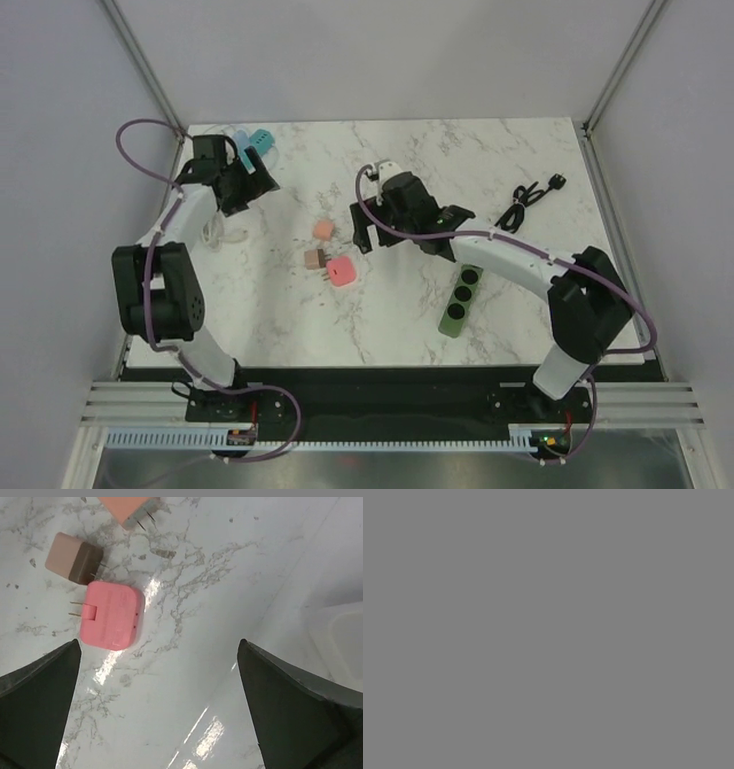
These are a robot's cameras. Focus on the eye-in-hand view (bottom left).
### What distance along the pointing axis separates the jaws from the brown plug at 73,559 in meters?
about 0.132 meters

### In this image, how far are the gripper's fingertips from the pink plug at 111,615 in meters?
about 0.134 meters

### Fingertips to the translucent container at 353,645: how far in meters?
about 0.150 meters

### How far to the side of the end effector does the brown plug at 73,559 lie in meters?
0.082 meters left

